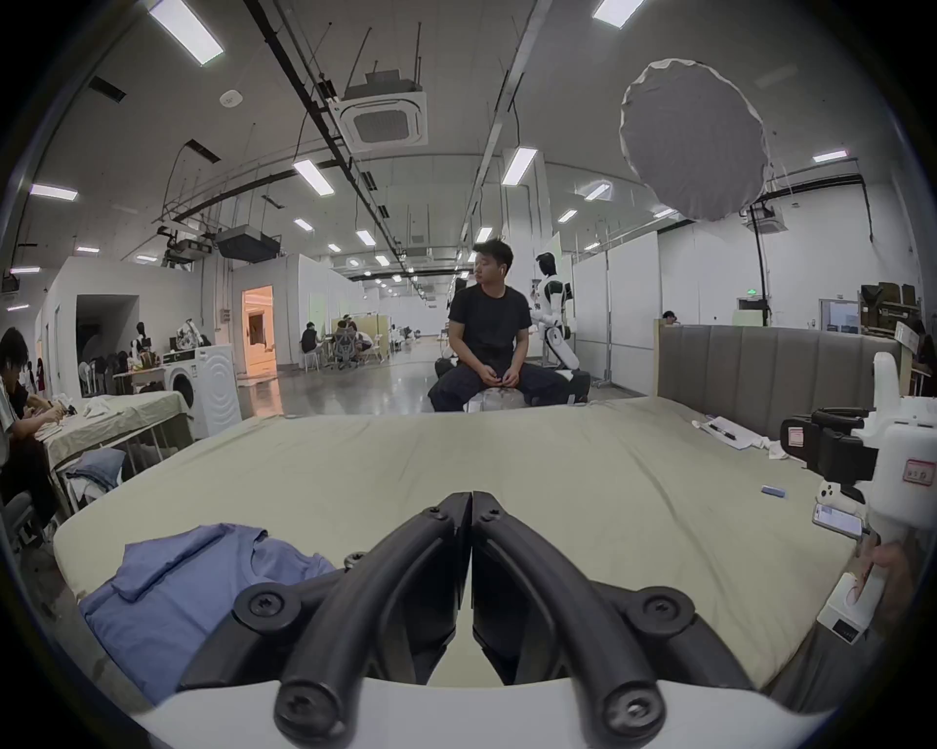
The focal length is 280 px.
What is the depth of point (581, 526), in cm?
40.0
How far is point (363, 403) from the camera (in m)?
3.294
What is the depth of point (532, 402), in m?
1.543
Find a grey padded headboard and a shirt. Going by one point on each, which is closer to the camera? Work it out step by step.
Grey padded headboard: at (704, 373), depth ≈ 82.4 cm
Shirt: at (492, 321), depth ≈ 157.6 cm
Depths: 82.4 < 157.6
Answer: grey padded headboard
